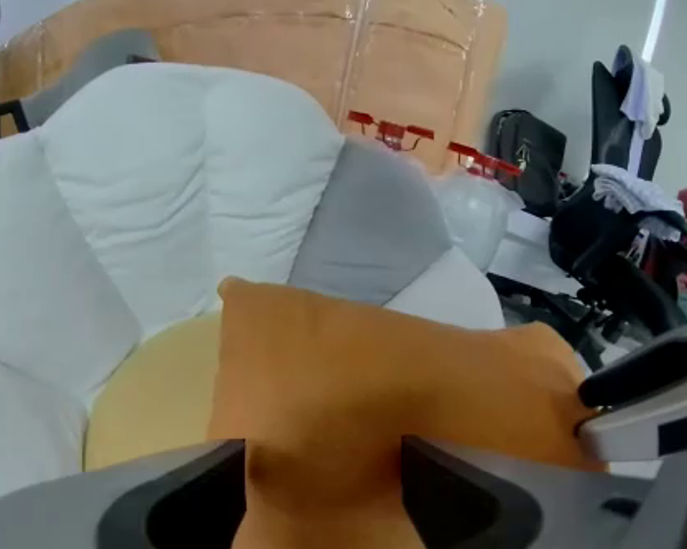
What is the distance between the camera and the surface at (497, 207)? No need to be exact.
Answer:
56 centimeters.
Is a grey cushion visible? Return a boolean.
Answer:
True
